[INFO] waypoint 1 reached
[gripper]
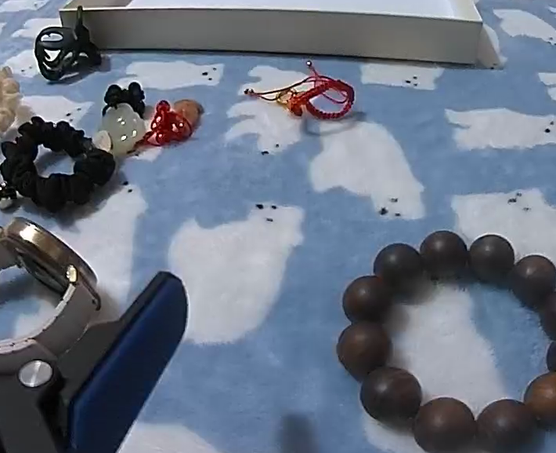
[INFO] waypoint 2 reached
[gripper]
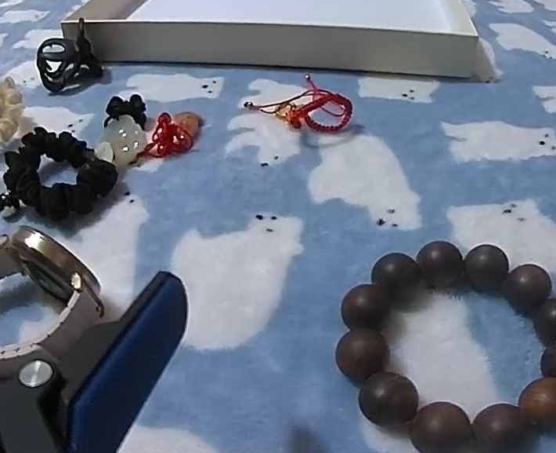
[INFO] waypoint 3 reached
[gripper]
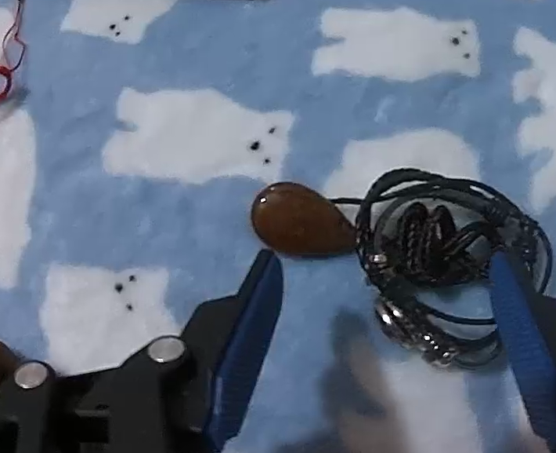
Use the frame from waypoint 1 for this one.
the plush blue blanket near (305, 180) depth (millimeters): 235
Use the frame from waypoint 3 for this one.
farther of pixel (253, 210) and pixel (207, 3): pixel (207, 3)
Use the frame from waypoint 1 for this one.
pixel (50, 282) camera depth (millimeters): 182
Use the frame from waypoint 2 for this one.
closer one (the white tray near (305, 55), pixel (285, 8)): white tray near (305, 55)
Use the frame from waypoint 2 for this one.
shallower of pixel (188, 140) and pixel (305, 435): pixel (305, 435)
